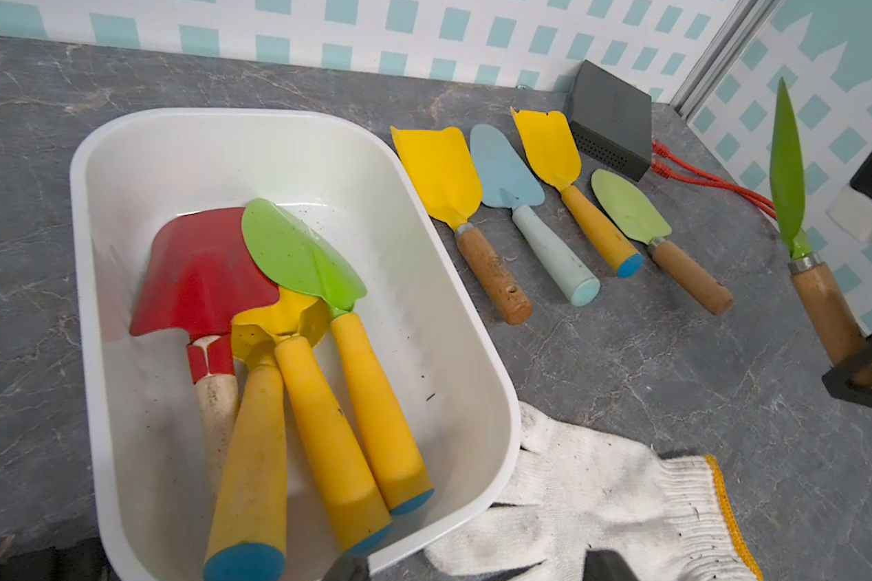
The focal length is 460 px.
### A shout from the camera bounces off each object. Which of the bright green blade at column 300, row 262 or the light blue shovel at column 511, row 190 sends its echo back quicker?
The bright green blade

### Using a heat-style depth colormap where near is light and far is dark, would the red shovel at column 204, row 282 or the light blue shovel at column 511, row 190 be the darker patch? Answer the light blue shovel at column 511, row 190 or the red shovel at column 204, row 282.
The light blue shovel

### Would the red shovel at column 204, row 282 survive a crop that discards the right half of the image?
Yes

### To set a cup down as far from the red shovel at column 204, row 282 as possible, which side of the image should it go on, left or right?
Right

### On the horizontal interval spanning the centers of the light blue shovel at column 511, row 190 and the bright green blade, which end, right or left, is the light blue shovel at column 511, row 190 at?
Right

